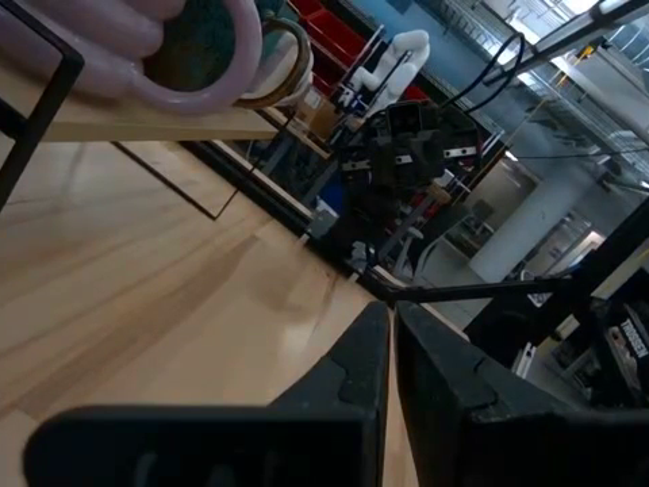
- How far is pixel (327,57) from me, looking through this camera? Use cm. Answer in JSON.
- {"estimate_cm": 410.2}
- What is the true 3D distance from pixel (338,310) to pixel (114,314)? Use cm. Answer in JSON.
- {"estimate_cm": 33.1}
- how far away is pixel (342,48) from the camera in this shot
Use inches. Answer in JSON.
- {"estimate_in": 159.9}
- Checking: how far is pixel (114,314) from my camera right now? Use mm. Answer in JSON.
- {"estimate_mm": 345}
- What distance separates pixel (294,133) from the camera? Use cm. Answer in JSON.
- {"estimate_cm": 289.3}
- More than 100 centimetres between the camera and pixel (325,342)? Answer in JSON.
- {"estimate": false}
